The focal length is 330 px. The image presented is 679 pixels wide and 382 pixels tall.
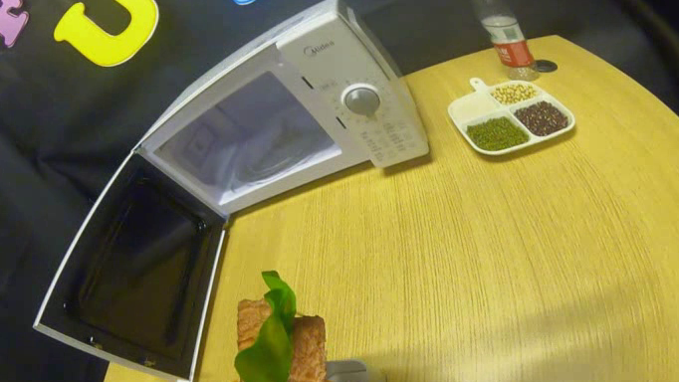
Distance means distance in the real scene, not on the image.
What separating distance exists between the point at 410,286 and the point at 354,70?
0.27 metres

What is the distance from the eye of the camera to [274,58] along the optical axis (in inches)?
14.02

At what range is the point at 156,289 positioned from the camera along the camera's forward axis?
350 mm

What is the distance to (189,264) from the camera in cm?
42.4

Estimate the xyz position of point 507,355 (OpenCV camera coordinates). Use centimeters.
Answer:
(15.0, 14.1, 20.6)

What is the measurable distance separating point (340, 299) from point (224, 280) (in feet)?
0.71

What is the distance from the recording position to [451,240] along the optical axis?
0.32 metres

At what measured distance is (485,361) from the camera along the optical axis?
0.21 meters

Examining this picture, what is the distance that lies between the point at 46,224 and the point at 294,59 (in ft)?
4.25

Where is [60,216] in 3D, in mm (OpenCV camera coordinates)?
(-1070, 52, 887)

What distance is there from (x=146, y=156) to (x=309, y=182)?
273 mm

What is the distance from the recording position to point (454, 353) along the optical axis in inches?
9.03

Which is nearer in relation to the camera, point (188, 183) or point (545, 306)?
point (545, 306)

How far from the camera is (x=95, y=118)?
716mm

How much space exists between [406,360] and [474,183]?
0.787ft

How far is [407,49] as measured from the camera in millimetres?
647

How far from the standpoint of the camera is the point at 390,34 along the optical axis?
624 mm

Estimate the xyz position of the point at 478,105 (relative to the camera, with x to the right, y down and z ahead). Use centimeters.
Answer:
(22.3, -16.0, 46.0)

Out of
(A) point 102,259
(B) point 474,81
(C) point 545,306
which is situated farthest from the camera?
(B) point 474,81

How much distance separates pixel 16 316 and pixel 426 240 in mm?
1342

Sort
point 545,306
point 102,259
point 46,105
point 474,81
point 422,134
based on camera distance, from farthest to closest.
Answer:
1. point 46,105
2. point 474,81
3. point 422,134
4. point 102,259
5. point 545,306

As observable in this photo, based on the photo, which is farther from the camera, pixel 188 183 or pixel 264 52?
pixel 188 183

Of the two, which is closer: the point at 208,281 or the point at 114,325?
the point at 114,325
